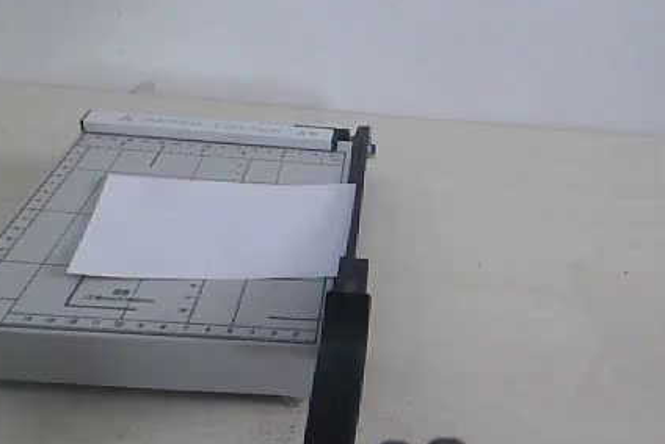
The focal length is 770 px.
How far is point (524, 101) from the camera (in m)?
0.655
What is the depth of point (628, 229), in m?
0.537
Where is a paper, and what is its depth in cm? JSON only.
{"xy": [165, 228], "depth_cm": 42.0}
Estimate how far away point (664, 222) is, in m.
0.549
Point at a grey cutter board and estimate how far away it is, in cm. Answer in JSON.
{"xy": [25, 320], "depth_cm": 35.1}
